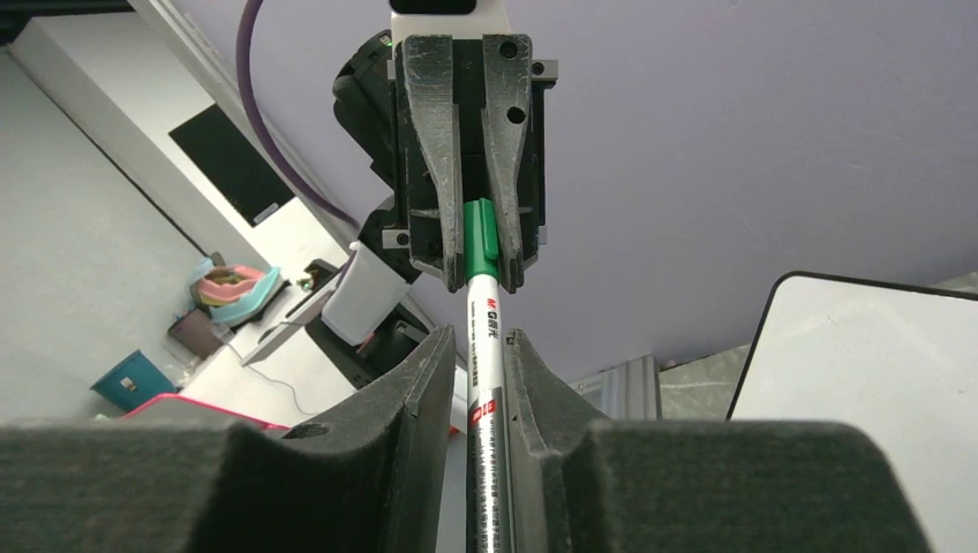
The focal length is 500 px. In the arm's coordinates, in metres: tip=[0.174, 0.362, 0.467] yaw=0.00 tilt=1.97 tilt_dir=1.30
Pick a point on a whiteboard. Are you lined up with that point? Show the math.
Whiteboard: pixel (864, 356)
Going straight down, the gripper lands at: (478, 337)
Error right in the picture ≈ 0.183 m
Error up in the picture ≈ 0.229 m (as if seen from straight overhead; perspective puts the point's pixel below the landing spot)
Picture right, in the arm's axes = (cos(yaw), sin(yaw)) = (cos(0.00), sin(0.00)) = (1.000, 0.000)
Picture up, in the arm's axes = (-sin(yaw), cos(yaw)) = (0.000, 1.000)
Move = error right × picture right + error up × picture up = 0.183 × (1.000, 0.000) + 0.229 × (0.000, 1.000) = (0.183, 0.229) m
Target = tip + move = (0.174, 0.362) + (0.183, 0.229) = (0.357, 0.591) m
Length of the move = √(0.183² + 0.229²) = 0.293 m
Lined up (within 0.02 m)? 0.293 ≥ 0.02, so no
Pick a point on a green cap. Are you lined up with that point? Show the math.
Green cap: pixel (480, 216)
Going straight down, the gripper lands at: (478, 337)
Error right in the picture ≈ 0.013 m
Error up in the picture ≈ 0.042 m
Picture right, in the arm's axes = (cos(yaw), sin(yaw)) = (cos(0.00), sin(0.00)) = (1.000, 0.000)
Picture up, in the arm's axes = (-sin(yaw), cos(yaw)) = (0.000, 1.000)
Move = error right × picture right + error up × picture up = 0.013 × (1.000, 0.000) + 0.042 × (0.000, 1.000) = (0.013, 0.042) m
Target = tip + move = (0.174, 0.362) + (0.013, 0.042) = (0.187, 0.404) m
Length of the move = √(0.013² + 0.042²) = 0.044 m
Lined up (within 0.02 m)? 0.044 ≥ 0.02, so no
